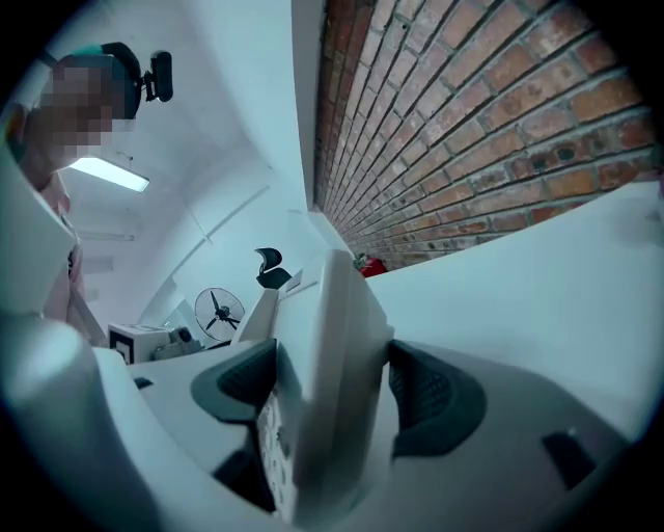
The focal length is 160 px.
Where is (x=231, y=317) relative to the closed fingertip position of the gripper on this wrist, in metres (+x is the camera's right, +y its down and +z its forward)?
(-1.325, 0.640, 1.744)

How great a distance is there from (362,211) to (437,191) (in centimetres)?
60.7

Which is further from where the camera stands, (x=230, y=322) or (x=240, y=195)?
(x=240, y=195)

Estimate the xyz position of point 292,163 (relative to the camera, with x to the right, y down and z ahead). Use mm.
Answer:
(-303, -793, 1075)

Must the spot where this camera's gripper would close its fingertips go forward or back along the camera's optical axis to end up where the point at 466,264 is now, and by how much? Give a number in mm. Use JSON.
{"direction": "forward", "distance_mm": 83}

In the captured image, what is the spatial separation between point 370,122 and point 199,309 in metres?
2.557

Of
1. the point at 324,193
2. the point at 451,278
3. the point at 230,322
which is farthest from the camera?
the point at 230,322

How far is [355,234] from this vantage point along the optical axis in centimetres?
145.3

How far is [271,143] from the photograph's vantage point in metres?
1.140

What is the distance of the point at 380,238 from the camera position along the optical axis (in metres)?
1.034

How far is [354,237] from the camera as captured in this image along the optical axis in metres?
1.535

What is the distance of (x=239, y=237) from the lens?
206.4 cm

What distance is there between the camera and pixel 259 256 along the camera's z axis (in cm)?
210.9

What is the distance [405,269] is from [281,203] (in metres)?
2.170

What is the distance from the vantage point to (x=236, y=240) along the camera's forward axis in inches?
81.17

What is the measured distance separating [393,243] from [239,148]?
2.734 m

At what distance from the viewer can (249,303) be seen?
7.001 ft

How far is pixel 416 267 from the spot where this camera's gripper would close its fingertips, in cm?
26.2

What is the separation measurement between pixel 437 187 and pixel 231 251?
2.434 meters

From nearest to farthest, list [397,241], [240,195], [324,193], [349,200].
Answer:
[397,241] < [349,200] < [324,193] < [240,195]

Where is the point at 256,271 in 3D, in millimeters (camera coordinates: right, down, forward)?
(-1062, 84, 2120)

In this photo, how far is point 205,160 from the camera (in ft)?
5.907

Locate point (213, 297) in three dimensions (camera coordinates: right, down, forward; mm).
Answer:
(-1524, 412, 1733)

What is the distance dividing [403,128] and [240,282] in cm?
242.3

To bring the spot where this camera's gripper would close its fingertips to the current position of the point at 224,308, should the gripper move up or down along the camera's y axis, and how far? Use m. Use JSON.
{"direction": "down", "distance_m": 0.502}

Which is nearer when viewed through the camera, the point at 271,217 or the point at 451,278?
the point at 451,278

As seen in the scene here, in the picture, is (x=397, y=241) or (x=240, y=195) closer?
(x=397, y=241)
